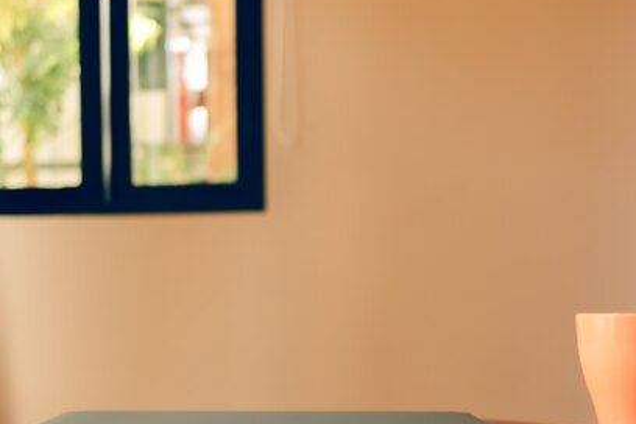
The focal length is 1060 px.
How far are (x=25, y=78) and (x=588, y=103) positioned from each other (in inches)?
54.2

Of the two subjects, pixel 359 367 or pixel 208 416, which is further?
pixel 359 367

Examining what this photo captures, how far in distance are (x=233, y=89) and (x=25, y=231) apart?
0.60 meters

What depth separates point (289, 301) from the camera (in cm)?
247

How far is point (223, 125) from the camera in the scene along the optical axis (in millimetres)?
2621

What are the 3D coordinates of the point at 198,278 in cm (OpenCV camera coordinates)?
(-28, 16, 248)

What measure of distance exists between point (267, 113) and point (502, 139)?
1.84 feet

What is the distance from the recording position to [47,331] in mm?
2488

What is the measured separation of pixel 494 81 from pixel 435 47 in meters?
0.16

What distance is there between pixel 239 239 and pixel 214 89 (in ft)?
1.32

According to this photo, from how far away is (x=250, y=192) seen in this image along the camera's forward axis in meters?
2.52

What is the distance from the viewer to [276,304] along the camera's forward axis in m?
2.47

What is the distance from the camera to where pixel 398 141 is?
2492 millimetres

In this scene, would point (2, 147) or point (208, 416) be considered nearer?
point (208, 416)

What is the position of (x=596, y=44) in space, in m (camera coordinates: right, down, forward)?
(0.66, -0.40, 2.49)

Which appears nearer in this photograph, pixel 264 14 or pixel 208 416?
pixel 208 416

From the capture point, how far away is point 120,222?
8.20 feet

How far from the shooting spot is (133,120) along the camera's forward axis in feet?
8.66

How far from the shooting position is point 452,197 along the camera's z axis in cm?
248

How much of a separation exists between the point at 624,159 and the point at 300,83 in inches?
31.0

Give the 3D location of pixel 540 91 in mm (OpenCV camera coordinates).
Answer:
(524, -285, 2486)
